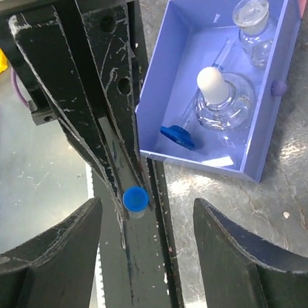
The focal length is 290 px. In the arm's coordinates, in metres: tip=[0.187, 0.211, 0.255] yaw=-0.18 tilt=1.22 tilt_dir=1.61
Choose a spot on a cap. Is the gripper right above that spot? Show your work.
Cap: at (135, 199)
Going straight down, the gripper lands at: (147, 206)
Offset right in the image ~ -0.005 m
Offset up in the image ~ 0.003 m
Image right, in the arm's axes = (cos(yaw), sin(yaw)) = (cos(-0.18), sin(-0.18)) = (0.984, -0.179)
Image up, in the arm's axes = (-sin(yaw), cos(yaw)) = (0.179, 0.984)
Move = offset right * image right + offset up * image up = -0.005 * (0.984, -0.179) + 0.003 * (0.179, 0.984) = (-0.004, 0.004) m
New position = tip + move = (0.187, 0.211) + (-0.004, 0.004) = (0.183, 0.215) m
Distance to move = sqrt((-0.004)**2 + 0.004**2) = 0.006 m
Lined up (within 0.02 m)? 0.006 < 0.02, so yes
